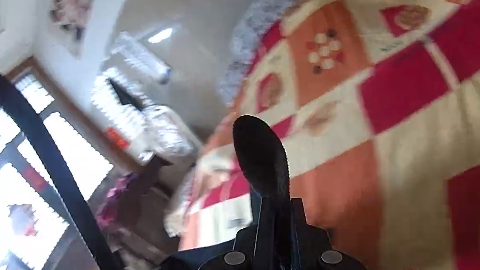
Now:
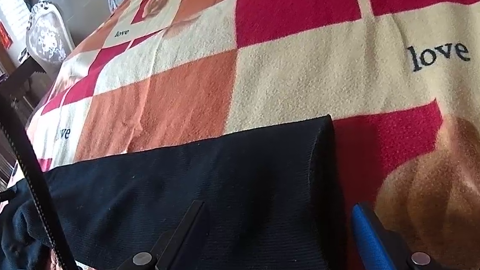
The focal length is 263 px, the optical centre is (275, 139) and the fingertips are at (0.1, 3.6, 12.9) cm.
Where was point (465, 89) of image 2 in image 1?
out of view
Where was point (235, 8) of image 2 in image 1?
[361, 103]
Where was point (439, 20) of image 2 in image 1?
out of view
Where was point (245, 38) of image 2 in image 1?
[378, 125]
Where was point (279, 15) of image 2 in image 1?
[396, 100]
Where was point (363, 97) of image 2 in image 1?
[468, 155]
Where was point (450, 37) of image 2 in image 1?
out of view
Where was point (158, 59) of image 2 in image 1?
[315, 154]
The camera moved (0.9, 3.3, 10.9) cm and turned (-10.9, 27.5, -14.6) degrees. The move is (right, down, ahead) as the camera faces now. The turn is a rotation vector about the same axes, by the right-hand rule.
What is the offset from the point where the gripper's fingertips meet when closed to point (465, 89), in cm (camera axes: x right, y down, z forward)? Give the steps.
In image 1: out of view, so can't triangulate
Depth by eye ≈ 14.1 cm
Right of the camera ≈ 12.8 cm
Down from the camera ≈ -3.4 cm
Offset = (right, down, depth) - fingertips = (12.8, -3.4, 14.1) - (0.1, 3.6, 12.9) = (12.7, -7.0, 1.2) cm
Would the fingertips close on that exact spot? no
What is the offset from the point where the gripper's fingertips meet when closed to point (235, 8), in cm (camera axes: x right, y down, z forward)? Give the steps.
In image 1: (361, 103)
Lens distortion: too large to triangulate
Depth by eye ≈ 26.5 cm
Right of the camera ≈ -4.4 cm
Down from the camera ≈ -14.6 cm
Offset = (right, down, depth) - fingertips = (-4.4, -14.6, 26.5) - (0.1, 3.6, 12.9) = (-4.5, -18.2, 13.6) cm
Would the fingertips close on that exact spot? no
